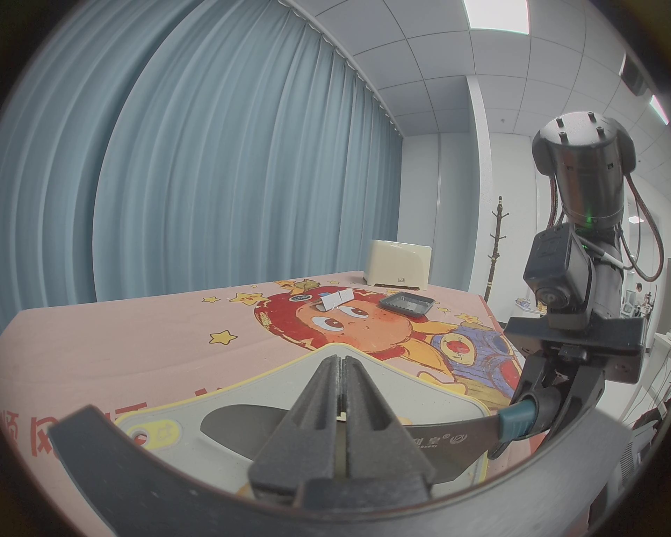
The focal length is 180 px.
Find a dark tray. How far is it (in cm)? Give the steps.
Position in the image: (420, 306)
Edge pixels: (384, 298), (429, 309)
Apparent span = sqrt((429 - 384)^2 + (309 - 298)^2) = 46 px
True span: about 11.1 cm
Depth = focal length * true span / apparent span = 180 * 11.1 / 46 = 43.4 cm
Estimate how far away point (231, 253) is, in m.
0.87
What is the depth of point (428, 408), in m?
0.12
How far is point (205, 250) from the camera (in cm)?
75.4
